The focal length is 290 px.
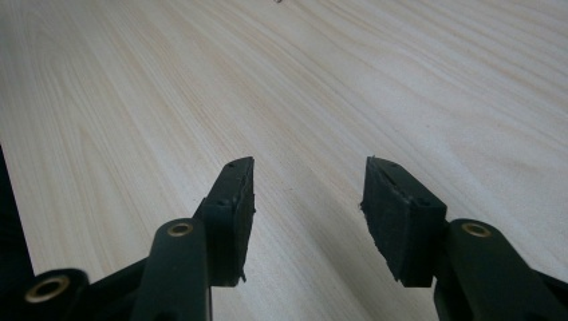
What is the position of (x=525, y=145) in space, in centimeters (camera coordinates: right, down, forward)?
(12.0, -0.8, 14.2)

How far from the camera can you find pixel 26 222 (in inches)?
8.09

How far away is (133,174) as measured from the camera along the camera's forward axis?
19.7 centimetres

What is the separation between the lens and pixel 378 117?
16.7cm

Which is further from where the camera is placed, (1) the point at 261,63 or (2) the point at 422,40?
(1) the point at 261,63

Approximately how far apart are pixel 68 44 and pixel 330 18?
243 mm

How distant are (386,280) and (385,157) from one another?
2.47 inches

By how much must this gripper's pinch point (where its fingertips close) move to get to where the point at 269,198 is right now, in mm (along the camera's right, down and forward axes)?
(-16, 13, 54)

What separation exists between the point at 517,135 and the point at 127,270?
0.176 metres

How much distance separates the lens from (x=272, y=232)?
0.159 meters

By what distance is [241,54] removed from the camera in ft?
0.694

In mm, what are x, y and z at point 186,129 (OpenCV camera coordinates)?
(-66, -22, 199)

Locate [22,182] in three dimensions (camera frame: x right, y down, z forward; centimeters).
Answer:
(-19.9, 1.6, 22.1)

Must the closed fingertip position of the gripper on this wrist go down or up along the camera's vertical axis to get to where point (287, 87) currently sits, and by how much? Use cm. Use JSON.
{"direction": "up", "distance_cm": 5.7}

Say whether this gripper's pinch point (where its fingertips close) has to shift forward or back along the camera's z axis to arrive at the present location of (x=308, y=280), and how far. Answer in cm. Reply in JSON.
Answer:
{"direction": "forward", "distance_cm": 3.3}

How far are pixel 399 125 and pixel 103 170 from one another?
199mm

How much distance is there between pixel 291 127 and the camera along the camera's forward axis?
17.9 centimetres

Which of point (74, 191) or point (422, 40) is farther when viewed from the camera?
point (74, 191)

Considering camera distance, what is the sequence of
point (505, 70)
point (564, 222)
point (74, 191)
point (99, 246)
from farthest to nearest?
point (74, 191), point (99, 246), point (505, 70), point (564, 222)

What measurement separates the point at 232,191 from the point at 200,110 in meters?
0.139

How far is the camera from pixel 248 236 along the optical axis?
0.300 ft

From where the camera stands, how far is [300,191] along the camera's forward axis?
0.163m

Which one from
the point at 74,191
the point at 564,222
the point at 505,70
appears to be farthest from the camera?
the point at 74,191

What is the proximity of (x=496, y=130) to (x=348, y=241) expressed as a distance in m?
0.095

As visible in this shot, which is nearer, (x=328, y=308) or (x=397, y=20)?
(x=328, y=308)

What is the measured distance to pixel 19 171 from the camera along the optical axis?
8.86 inches

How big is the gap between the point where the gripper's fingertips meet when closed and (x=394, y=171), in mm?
35
